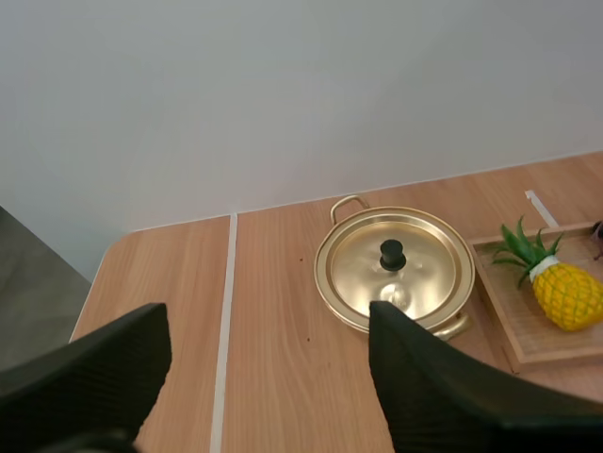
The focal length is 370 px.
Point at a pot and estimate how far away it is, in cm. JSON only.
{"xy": [396, 269], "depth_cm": 38.7}
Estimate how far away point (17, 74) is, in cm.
41.7
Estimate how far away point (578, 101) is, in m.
0.50
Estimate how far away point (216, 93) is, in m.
0.46
